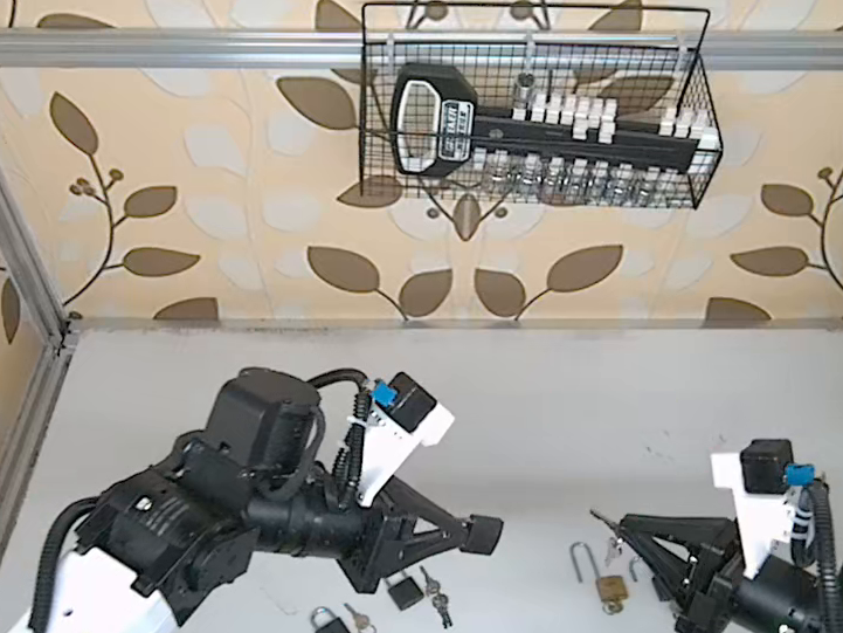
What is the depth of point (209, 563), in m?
0.50
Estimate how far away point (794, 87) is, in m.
0.98
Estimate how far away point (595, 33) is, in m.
0.93
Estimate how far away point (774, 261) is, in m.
1.19
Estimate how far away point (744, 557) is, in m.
0.59
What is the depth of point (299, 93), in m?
0.99
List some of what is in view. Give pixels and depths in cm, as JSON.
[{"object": "black white tool in basket", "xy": [435, 121], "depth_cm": 85.8}]
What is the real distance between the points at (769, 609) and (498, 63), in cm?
63.4
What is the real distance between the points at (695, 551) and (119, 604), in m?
0.39
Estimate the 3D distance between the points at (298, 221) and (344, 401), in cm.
61.0
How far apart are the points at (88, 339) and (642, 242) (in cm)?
79.4
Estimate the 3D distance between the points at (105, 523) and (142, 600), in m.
0.06
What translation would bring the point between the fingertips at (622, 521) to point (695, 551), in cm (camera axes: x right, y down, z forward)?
3.9, 1.5, -5.4
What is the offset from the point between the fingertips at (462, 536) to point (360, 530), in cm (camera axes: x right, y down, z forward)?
-7.5, -1.4, -7.0
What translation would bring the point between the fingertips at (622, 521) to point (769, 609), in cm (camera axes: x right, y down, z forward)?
8.0, 4.9, -8.5
